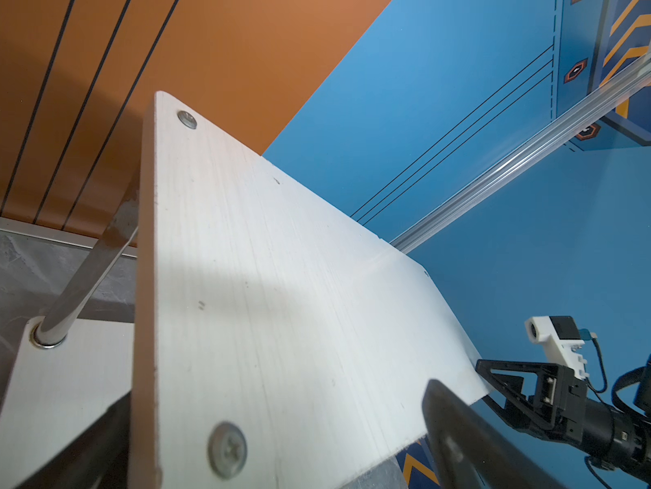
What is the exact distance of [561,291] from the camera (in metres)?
0.712

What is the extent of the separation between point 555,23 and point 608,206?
40.2 cm

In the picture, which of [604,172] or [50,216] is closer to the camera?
[50,216]

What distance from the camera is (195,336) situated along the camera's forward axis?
90 mm

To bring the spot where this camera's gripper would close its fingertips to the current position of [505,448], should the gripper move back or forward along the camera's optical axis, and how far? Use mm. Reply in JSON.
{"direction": "back", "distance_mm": 23}

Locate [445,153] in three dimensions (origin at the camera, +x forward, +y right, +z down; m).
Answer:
(0.680, 0.275, -0.202)

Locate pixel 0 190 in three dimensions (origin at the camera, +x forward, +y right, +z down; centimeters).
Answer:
(31.9, -44.7, -7.0)

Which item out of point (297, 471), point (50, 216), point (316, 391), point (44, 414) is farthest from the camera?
point (50, 216)

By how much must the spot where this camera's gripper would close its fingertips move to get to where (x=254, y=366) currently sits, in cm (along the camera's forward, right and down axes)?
(1.1, -1.5, -0.5)

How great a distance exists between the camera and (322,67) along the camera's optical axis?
0.393m

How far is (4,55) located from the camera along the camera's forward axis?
0.772ft

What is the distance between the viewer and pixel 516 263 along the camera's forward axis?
768 mm

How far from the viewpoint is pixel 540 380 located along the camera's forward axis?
0.356 metres

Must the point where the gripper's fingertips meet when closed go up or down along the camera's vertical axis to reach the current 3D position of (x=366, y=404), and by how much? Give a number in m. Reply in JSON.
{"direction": "down", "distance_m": 0.033}

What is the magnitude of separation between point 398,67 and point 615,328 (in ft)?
2.208

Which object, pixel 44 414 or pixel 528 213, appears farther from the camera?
pixel 528 213

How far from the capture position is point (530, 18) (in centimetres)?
49.1

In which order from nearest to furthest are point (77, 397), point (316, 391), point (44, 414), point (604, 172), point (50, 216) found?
point (316, 391), point (44, 414), point (77, 397), point (50, 216), point (604, 172)

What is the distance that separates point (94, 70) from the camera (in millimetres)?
278

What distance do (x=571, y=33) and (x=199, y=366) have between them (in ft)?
2.563

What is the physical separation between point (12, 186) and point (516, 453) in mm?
552

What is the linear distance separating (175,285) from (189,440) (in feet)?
0.148

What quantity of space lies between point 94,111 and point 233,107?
175 millimetres

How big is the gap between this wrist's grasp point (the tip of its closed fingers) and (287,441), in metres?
0.022

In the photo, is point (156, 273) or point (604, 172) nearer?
point (156, 273)

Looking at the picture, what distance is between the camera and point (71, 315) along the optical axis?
246 mm

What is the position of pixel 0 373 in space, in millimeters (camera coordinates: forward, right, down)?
(256, -354, 132)
